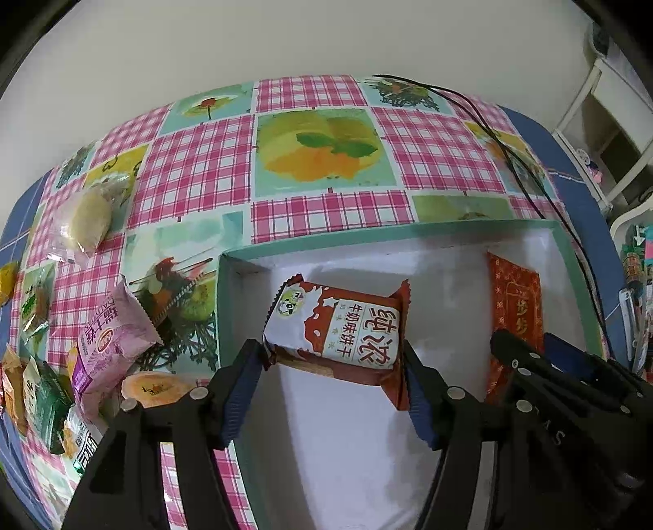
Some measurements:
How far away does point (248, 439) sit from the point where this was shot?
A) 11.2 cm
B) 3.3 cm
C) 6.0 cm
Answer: A)
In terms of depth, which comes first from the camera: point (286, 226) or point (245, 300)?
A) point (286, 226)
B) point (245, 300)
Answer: B)
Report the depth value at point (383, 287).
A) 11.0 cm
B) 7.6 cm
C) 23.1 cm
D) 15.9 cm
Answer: D)
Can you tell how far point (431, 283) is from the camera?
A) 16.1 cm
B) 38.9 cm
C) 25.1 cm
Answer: A)
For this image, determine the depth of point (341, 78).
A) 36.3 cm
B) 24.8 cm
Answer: B)
